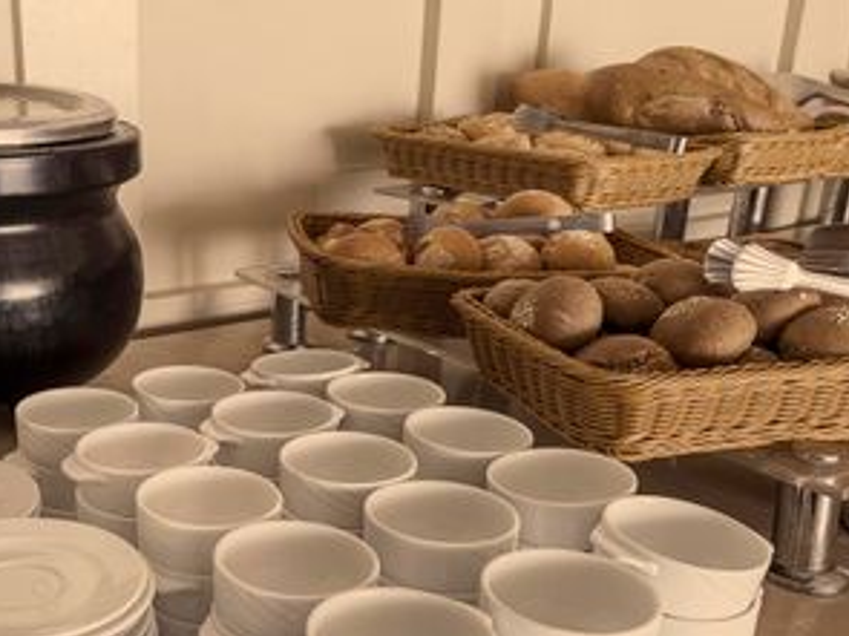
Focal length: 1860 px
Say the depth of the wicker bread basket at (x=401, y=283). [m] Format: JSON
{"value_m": 1.581}
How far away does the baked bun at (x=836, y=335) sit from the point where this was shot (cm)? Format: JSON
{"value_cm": 135.5}
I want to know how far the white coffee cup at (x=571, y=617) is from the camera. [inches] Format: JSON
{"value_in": 47.0}
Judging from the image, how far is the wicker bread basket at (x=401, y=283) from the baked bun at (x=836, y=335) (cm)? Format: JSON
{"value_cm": 37.9}
